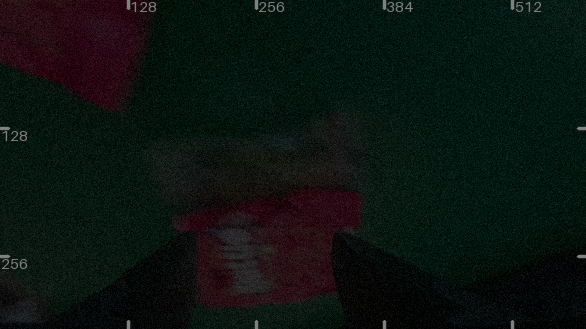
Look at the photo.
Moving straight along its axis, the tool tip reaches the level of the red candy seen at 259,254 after 3.8 cm.
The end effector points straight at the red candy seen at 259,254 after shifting 0.3 cm to the left and 2.3 cm down.
